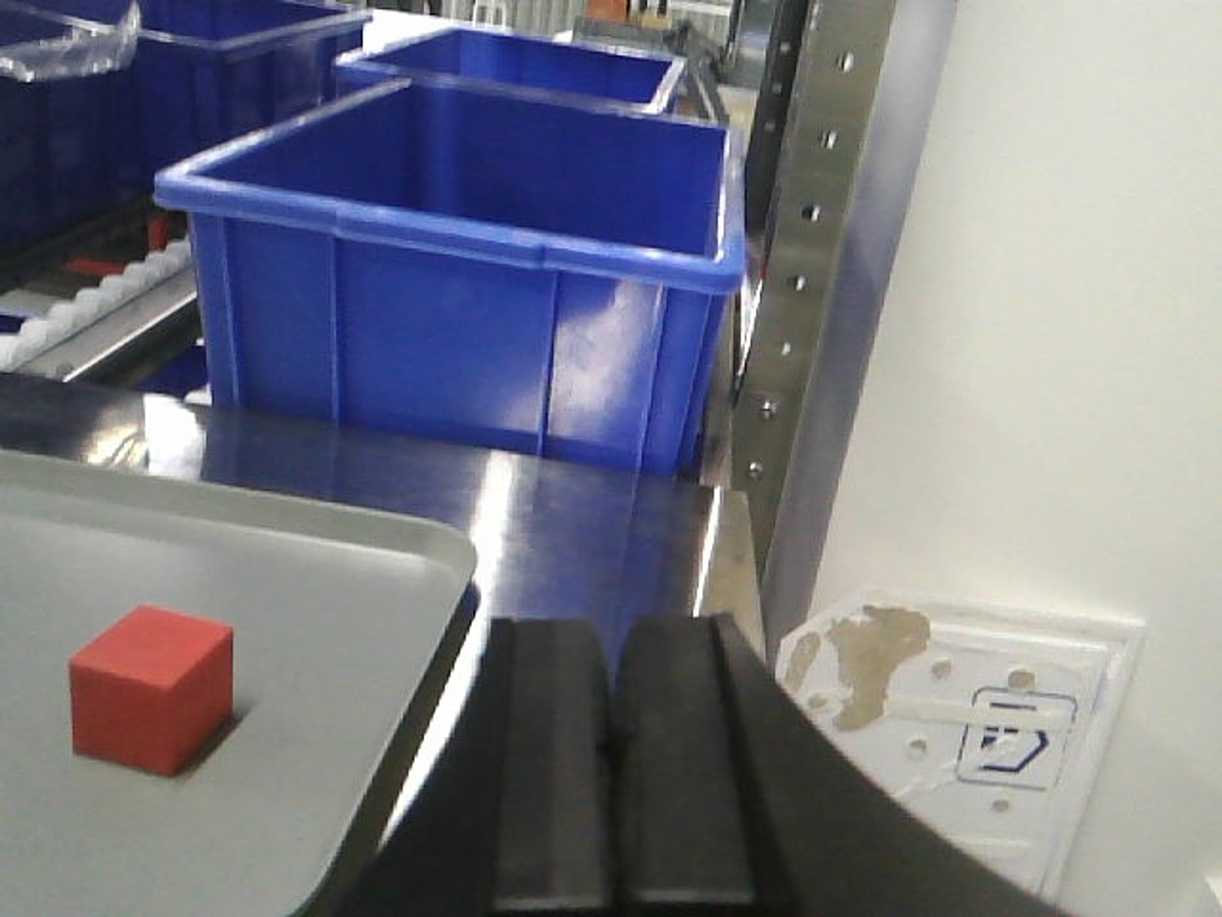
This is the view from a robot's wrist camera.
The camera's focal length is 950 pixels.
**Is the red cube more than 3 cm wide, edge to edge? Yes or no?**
yes

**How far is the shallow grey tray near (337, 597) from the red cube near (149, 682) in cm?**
12.3

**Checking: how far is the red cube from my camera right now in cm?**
28.6

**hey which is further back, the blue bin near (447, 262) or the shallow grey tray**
blue bin

